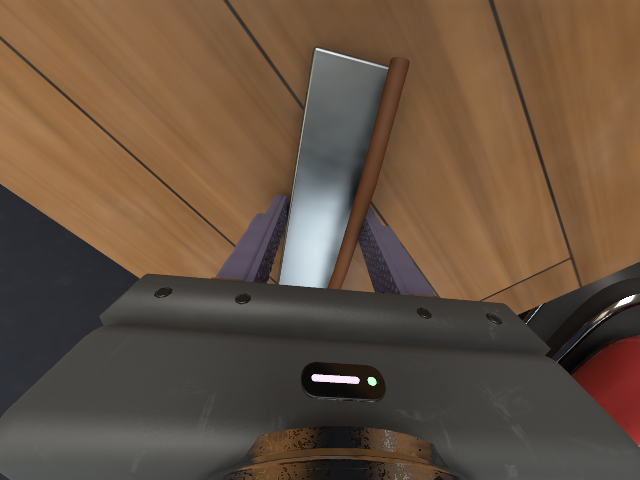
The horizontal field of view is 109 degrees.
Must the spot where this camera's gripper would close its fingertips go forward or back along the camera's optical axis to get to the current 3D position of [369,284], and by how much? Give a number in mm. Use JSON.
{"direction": "forward", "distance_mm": 44}

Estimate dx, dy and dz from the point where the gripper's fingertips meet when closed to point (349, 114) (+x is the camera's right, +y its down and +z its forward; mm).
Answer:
(19, -64, -44)

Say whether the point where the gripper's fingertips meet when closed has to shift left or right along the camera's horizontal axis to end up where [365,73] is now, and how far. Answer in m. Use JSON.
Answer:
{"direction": "right", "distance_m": 0.028}

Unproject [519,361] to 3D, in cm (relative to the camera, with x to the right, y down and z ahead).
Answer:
(5.4, 3.3, 6.2)

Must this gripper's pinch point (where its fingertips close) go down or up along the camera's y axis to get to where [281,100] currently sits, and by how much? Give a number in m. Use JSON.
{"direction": "up", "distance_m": 0.078}

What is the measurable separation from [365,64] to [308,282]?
0.607ft

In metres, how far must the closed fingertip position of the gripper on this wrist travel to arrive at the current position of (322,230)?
0.02

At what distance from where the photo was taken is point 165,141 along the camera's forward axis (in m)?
0.18

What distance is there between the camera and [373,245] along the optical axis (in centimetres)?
14.5

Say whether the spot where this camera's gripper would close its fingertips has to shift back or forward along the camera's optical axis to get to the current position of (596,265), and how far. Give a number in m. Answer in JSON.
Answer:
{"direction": "forward", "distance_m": 0.033}

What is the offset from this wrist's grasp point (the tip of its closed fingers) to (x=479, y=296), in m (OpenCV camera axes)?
(0.180, 0.089, 0.053)

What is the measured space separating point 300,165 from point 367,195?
5.9 cm

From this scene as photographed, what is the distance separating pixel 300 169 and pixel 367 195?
59mm

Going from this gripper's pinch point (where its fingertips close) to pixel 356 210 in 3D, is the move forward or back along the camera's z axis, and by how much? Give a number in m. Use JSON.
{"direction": "back", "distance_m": 0.042}

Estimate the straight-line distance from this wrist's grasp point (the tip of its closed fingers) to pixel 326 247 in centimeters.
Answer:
3.3

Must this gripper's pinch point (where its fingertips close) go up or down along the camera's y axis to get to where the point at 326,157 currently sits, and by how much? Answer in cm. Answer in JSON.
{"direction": "up", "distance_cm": 3.9}

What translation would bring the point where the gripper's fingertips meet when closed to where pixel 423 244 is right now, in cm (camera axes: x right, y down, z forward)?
(10.1, 2.9, 2.0)

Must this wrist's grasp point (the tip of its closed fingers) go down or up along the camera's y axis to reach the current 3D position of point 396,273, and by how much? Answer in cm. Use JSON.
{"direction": "down", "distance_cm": 4.2}

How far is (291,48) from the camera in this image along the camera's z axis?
0.15 m

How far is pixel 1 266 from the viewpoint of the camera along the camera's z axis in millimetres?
743
